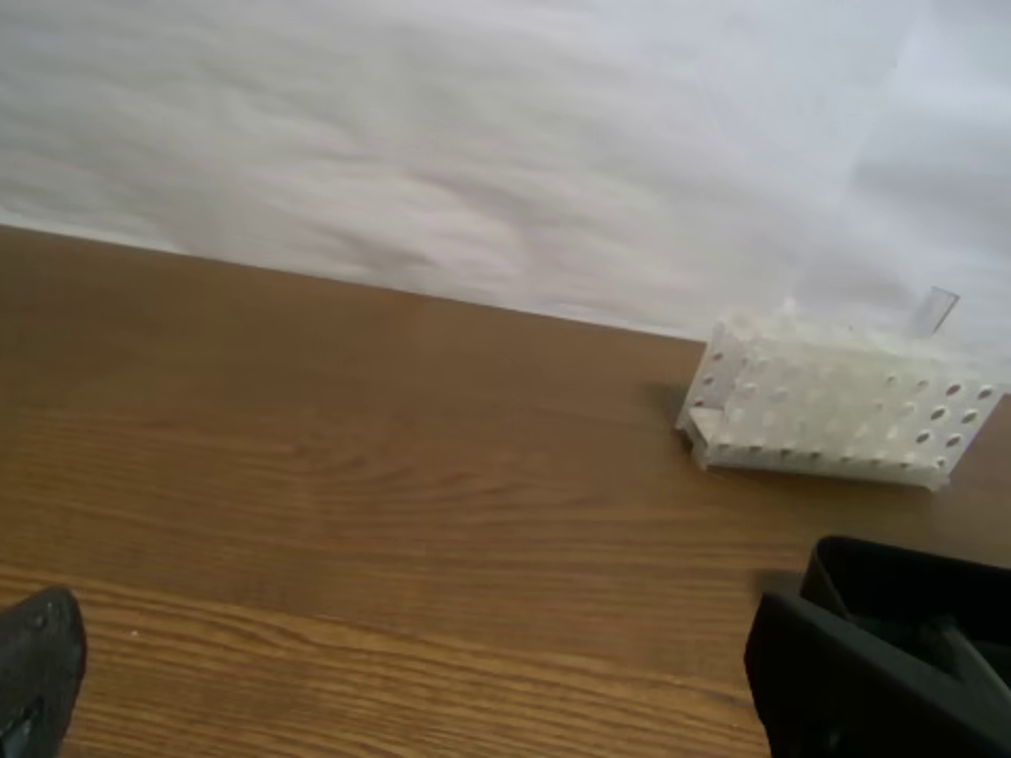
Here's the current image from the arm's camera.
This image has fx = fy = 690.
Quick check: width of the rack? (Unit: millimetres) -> Around 99 millimetres
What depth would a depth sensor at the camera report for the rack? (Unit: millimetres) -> Around 440 millimetres
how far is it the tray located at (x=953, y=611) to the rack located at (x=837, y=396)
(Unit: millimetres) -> Around 146 millimetres
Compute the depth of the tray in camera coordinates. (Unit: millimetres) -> Around 339 millimetres
